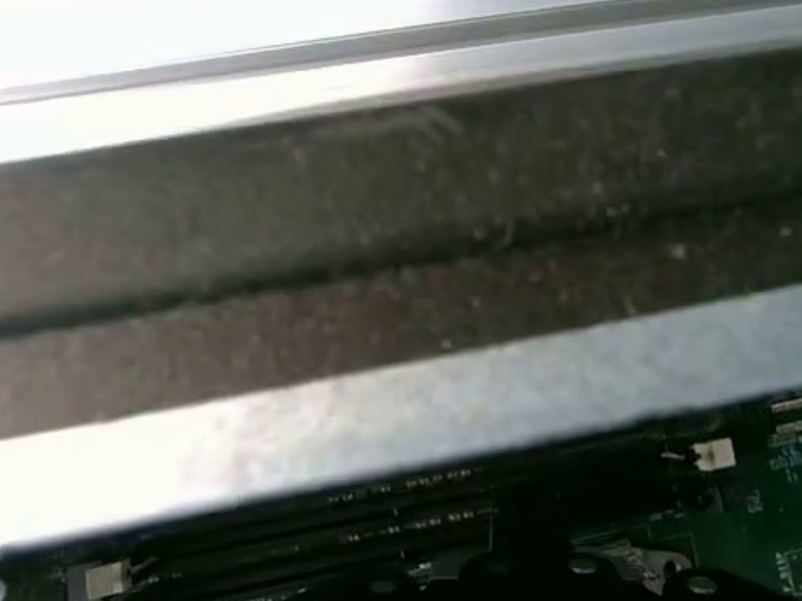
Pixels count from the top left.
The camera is 0.206 m above the table.
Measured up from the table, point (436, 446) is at 0.171 m.
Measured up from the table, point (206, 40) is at 0.000 m.
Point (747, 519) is 0.022 m above the table.
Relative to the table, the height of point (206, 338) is 0.171 m.
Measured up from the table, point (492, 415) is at 0.171 m.
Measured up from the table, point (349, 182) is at 0.173 m.
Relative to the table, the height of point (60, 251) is 0.173 m.
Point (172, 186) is 0.173 m above the table.
